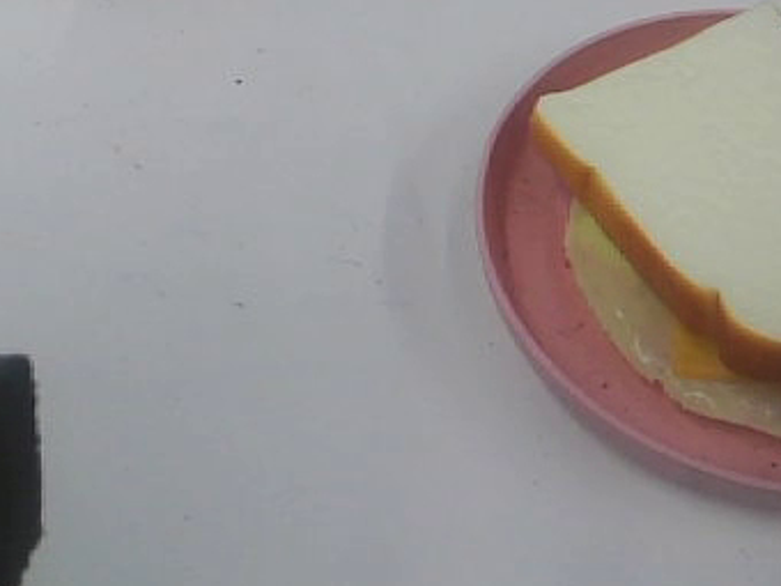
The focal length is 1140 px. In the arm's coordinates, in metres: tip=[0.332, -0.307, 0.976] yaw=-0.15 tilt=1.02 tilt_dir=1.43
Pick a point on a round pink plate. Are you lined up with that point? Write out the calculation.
Round pink plate: at (536, 293)
Where the gripper would land if lowered straight down: below the picture
Error right in the picture ~ 0.025 m
Error up in the picture ~ 0.156 m
Picture right, in the arm's axes = (cos(yaw), sin(yaw)) = (cos(-0.15), sin(-0.15)) = (0.989, -0.149)
Picture up, in the arm's axes = (-sin(yaw), cos(yaw)) = (0.149, 0.989)
Move = error right * picture right + error up * picture up = 0.025 * (0.989, -0.149) + 0.156 * (0.149, 0.989) = (0.048, 0.151) m
Goal = tip + move = (0.332, -0.307) + (0.048, 0.151) = (0.380, -0.156) m
Length of the move = sqrt(0.048**2 + 0.151**2) = 0.158 m
Lined up (within 0.02 m)? 0.158 >= 0.02, so no
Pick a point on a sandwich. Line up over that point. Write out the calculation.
Sandwich: at (754, 212)
Where the gripper would land if lowered straight down: below the picture
Error right in the picture ~ 0.094 m
Error up in the picture ~ 0.157 m
Picture right, in the arm's axes = (cos(yaw), sin(yaw)) = (cos(-0.15), sin(-0.15)) = (0.989, -0.149)
Picture up, in the arm's axes = (-sin(yaw), cos(yaw)) = (0.149, 0.989)
Move = error right * picture right + error up * picture up = 0.094 * (0.989, -0.149) + 0.157 * (0.149, 0.989) = (0.116, 0.141) m
Goal = tip + move = (0.332, -0.307) + (0.116, 0.141) = (0.448, -0.166) m
Length of the move = sqrt(0.116**2 + 0.141**2) = 0.183 m
Lined up before the move (within 0.02 m)? 0.183 >= 0.02, so no
